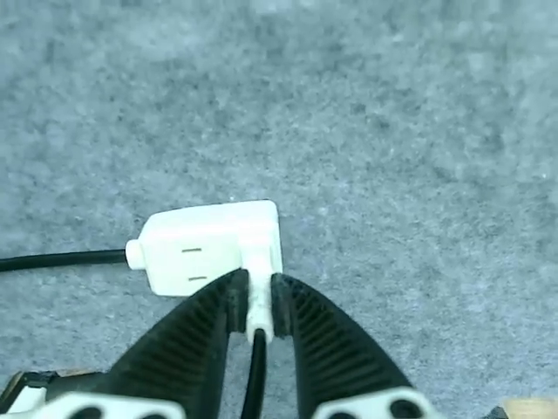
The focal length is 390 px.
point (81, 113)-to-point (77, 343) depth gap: 4.1 centimeters
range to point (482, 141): 11.5 centimeters
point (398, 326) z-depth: 15.3 centimeters
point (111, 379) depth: 8.2 centimeters
